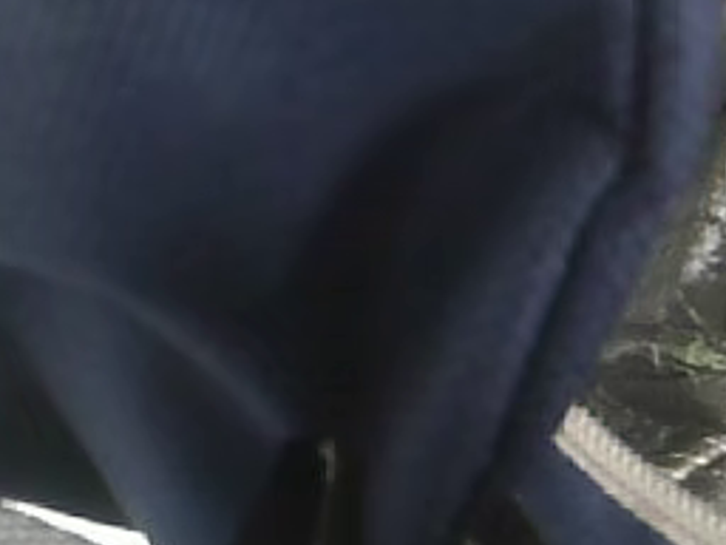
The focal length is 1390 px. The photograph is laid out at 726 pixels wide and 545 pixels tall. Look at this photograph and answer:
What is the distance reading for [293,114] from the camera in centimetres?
10.9

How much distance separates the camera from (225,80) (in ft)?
0.351

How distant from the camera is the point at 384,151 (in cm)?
11.1

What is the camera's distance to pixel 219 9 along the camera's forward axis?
10.3 cm

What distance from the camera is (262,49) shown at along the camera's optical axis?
0.345ft

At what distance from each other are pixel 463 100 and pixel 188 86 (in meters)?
0.021

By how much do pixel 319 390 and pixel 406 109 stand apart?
0.083 feet

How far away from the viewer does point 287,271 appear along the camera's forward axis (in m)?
0.118

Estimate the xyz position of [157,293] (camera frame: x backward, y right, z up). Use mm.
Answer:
(-119, -18, -2)

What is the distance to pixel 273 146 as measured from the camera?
0.364ft

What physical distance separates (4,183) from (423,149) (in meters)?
0.035

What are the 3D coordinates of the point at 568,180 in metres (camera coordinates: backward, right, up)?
(-0.104, 0.015, 0.007)

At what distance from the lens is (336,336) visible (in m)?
0.117

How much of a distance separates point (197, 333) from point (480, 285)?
0.093 ft

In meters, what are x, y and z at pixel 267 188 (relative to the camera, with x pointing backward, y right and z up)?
(-0.113, -0.008, 0.007)

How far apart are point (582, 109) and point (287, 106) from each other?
0.023m

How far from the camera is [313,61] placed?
10.6 cm
